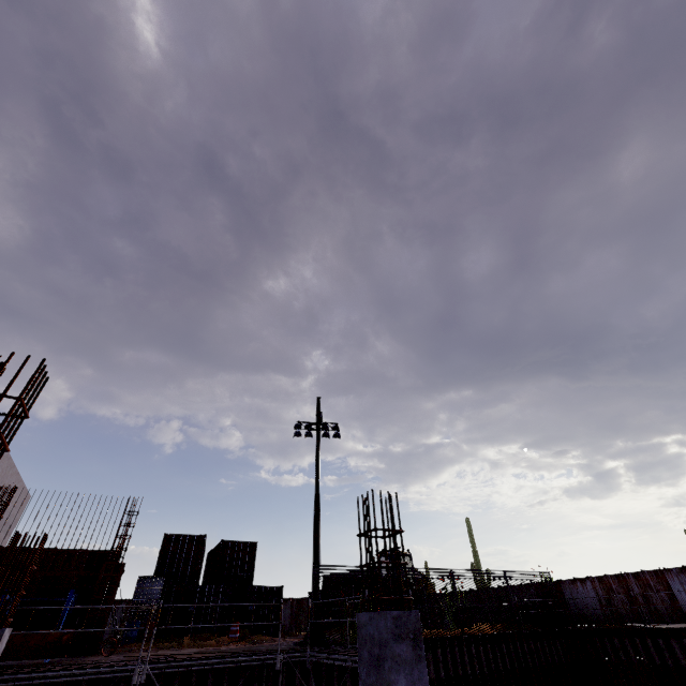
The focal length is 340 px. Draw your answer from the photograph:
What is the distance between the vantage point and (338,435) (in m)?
20.0

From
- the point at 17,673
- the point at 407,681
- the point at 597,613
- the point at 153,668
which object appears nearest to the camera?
the point at 407,681

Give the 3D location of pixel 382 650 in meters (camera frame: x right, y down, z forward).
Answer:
(0.46, 3.62, 4.05)

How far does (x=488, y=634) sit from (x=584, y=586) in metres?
8.47

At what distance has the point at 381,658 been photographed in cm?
402

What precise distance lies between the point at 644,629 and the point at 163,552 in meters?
25.3

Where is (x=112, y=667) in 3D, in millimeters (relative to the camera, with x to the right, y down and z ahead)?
(-6135, 8611, 9109)

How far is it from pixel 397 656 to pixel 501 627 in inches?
826

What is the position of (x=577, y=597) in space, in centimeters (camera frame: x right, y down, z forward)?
(1434, 1559, 2100)

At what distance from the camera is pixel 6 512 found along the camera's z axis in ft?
100

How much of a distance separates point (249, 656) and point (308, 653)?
74.2 inches

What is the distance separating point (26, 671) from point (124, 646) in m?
6.64

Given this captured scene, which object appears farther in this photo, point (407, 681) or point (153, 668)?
point (153, 668)

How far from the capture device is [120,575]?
14.7 m

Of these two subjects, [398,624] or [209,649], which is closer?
[398,624]

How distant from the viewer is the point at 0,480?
2698 centimetres

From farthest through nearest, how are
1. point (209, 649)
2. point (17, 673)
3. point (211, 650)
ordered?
point (209, 649), point (211, 650), point (17, 673)

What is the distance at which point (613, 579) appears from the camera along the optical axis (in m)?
19.7

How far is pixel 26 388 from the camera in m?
3.85

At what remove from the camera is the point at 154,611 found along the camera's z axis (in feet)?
55.2

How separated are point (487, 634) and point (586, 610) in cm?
832

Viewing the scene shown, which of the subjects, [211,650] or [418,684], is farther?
[211,650]

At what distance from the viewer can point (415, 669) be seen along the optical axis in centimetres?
407
